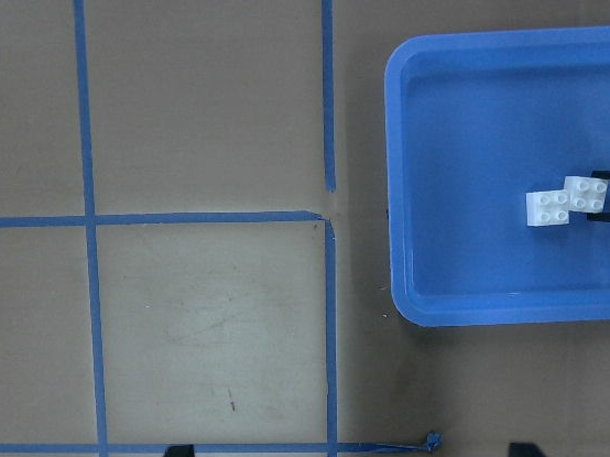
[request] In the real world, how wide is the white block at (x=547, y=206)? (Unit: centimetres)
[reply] approx. 3.7 centimetres
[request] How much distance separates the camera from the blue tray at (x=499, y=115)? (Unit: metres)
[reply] approx. 0.490 metres
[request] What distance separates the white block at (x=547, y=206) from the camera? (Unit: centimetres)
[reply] approx. 47.7 centimetres
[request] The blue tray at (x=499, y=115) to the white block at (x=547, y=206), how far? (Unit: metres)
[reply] approx. 0.099 metres
